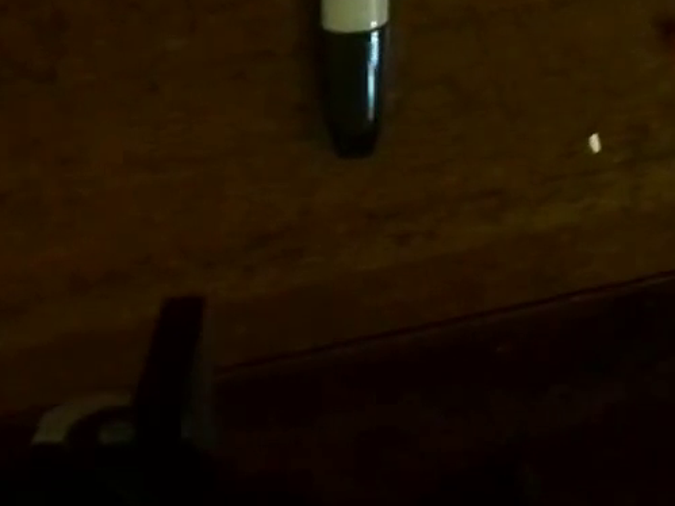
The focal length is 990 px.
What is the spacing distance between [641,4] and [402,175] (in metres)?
0.103

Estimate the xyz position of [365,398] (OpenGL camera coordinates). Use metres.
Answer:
(0.012, -0.065, -0.451)

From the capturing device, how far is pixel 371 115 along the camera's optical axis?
0.335 m

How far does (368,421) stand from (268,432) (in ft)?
0.152

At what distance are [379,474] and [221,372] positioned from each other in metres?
0.101

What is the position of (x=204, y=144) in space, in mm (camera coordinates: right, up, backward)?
(-48, 39, -353)

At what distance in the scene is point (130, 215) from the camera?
0.369 meters

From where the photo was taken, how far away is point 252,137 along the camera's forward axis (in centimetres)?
35.4

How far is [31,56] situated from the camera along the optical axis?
1.055 feet

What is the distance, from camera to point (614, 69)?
1.169 ft

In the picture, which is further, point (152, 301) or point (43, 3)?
point (152, 301)

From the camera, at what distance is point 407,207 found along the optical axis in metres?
0.385

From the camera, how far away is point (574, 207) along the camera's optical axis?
1.304 ft

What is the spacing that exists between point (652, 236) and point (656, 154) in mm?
43

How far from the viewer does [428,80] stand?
13.72 inches

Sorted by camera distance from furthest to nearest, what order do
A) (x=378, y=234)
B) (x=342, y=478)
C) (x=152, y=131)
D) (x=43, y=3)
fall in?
(x=342, y=478), (x=378, y=234), (x=152, y=131), (x=43, y=3)

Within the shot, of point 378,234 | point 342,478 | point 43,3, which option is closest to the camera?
point 43,3

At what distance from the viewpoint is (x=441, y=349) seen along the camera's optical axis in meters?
0.440

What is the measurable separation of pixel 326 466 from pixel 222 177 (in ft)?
0.563

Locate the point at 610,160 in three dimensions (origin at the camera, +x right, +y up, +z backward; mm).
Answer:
(104, 36, -384)

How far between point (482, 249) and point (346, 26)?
0.423 ft

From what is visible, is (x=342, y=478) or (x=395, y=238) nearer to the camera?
(x=395, y=238)

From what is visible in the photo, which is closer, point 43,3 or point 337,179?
point 43,3
